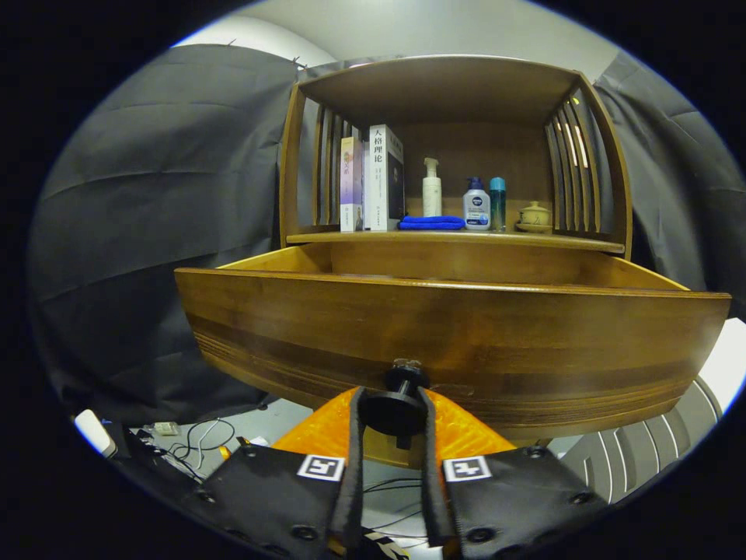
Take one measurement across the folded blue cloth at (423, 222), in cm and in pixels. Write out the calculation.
Real span ≈ 13.4 cm
Edges: (399, 222), (464, 223)
Span in pixels = √((464 - 399)² + (223 - 222)²) = 65 px
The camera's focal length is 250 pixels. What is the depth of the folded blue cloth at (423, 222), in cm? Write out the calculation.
Distance from the camera = focal length × real span / span in pixels = 250 × 13.4 / 65 = 51.5 cm
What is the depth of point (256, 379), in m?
0.219
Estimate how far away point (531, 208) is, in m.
0.503
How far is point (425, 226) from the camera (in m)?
0.503
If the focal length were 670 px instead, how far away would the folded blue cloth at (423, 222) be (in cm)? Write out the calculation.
Distance from the camera = focal length × real span / span in pixels = 670 × 13.4 / 65 = 138.1 cm
